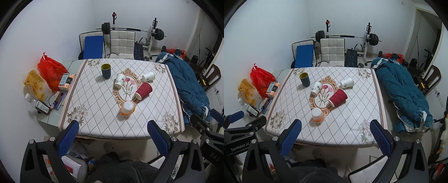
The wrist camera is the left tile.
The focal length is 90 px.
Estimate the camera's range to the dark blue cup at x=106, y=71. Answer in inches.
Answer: 23 inches.
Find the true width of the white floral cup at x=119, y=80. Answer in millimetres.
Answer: 61 millimetres.
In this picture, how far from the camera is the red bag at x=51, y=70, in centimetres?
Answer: 53 centimetres.
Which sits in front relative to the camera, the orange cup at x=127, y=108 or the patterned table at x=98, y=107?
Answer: The orange cup.
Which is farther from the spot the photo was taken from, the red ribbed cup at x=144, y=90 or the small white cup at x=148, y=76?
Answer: The small white cup.
